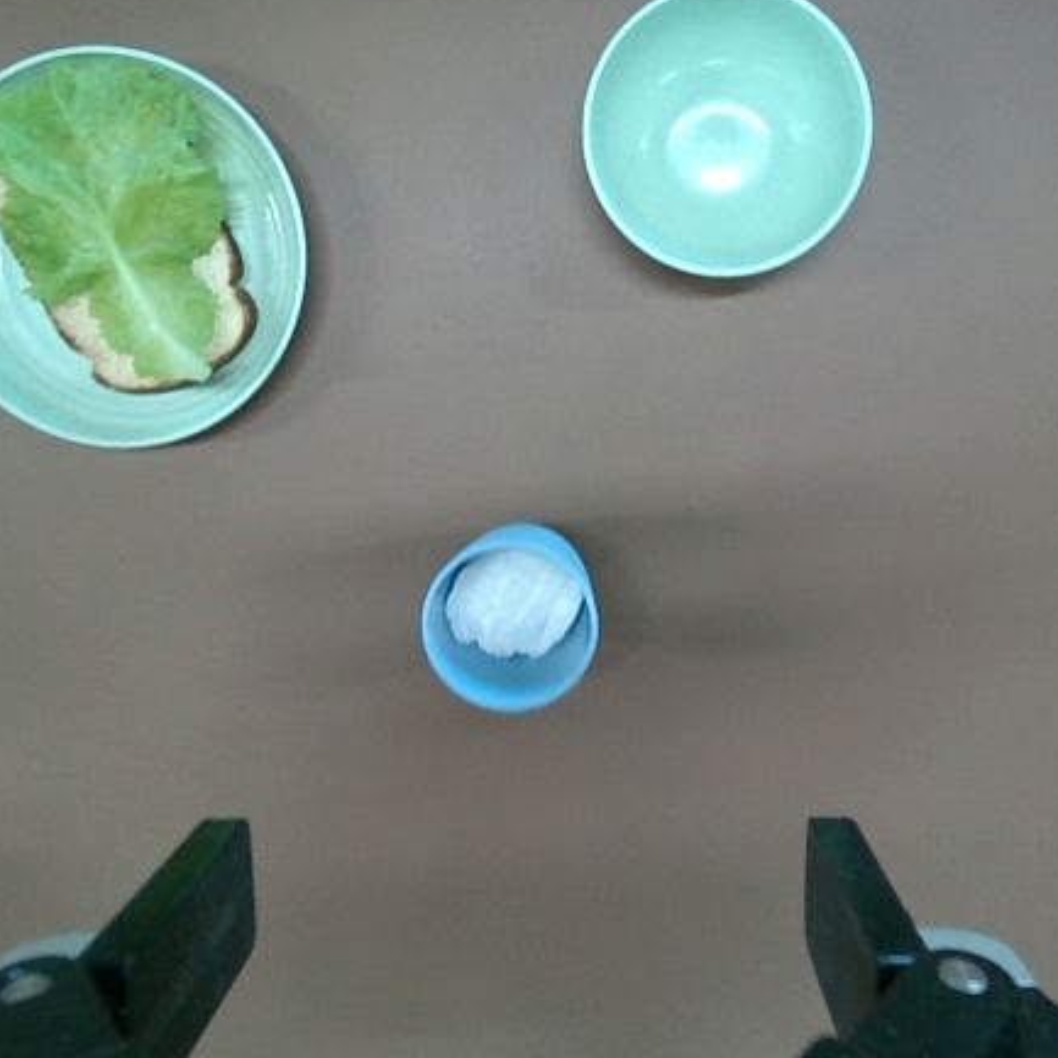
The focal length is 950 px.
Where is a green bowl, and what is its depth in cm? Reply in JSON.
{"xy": [726, 103], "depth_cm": 47.6}
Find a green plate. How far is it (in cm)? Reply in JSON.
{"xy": [1, 335], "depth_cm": 49.5}
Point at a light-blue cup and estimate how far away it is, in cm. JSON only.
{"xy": [499, 685], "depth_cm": 45.7}
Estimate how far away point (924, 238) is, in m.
0.499
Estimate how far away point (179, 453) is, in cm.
51.7
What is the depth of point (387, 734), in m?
0.540
